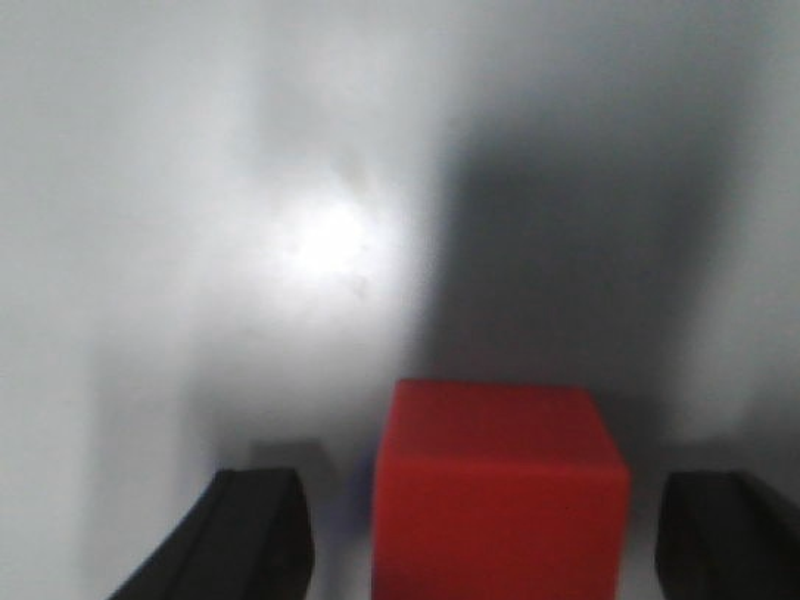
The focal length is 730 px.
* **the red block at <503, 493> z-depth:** 3.9 inches
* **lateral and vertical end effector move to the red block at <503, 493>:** 0.2 inches to the right, 0.6 inches up
